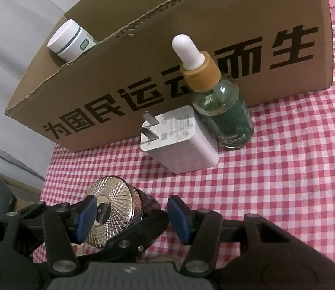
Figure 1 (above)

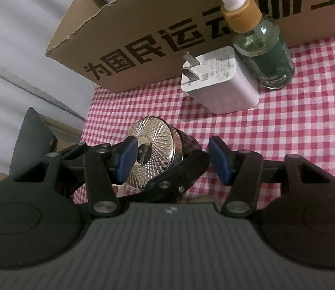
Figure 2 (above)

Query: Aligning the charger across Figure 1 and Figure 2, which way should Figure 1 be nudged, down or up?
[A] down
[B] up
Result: B
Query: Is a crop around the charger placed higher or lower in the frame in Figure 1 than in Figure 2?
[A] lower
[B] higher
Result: A
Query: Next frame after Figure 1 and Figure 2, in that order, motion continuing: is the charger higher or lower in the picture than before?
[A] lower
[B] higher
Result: B
